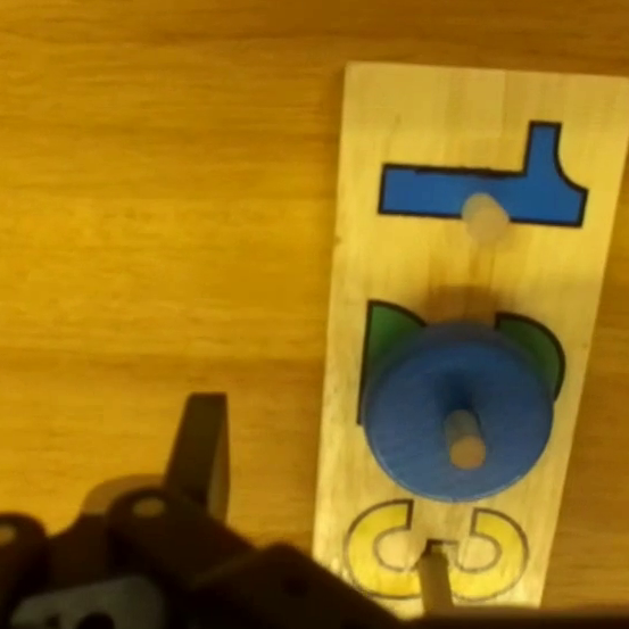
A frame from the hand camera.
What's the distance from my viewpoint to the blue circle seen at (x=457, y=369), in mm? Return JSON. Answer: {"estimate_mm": 164}
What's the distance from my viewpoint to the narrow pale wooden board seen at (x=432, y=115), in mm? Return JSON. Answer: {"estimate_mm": 161}
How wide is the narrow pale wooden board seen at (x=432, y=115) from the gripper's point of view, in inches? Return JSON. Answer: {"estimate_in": 2.2}
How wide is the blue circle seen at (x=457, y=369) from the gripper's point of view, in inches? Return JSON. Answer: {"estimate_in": 1.5}
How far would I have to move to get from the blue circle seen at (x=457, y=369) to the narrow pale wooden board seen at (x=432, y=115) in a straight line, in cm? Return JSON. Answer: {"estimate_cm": 4.9}
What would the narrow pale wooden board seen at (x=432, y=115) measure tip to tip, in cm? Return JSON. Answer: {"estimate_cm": 11.5}
